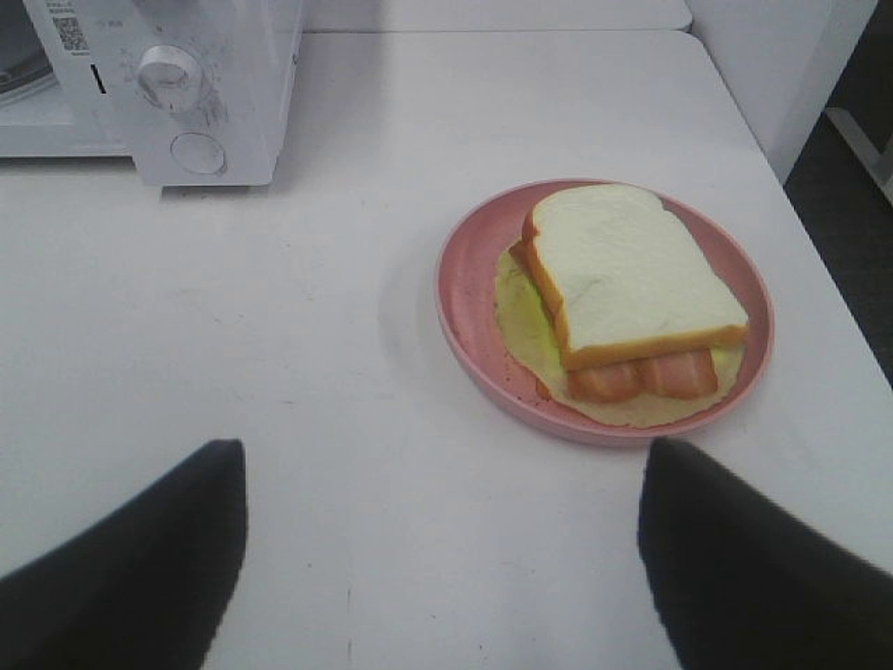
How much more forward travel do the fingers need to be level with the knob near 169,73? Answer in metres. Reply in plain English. The approach depth from the fingertips to the knob near 169,73 is about 0.344 metres.
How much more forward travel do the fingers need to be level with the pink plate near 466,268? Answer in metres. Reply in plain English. The approach depth from the fingertips to the pink plate near 466,268 is about 0.349 metres.
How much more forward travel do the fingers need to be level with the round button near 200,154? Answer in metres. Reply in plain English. The approach depth from the fingertips to the round button near 200,154 is about 0.393 metres.
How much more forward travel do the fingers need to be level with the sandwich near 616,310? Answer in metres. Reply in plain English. The approach depth from the fingertips to the sandwich near 616,310 is about 0.267 metres.
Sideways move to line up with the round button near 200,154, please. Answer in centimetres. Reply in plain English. Measured left/right from the fingertips, the round button near 200,154 sits 16.2 centimetres left.
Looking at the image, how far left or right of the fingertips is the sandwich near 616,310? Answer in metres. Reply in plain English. The lateral move that lines the hand up with the sandwich near 616,310 is 0.102 metres right.
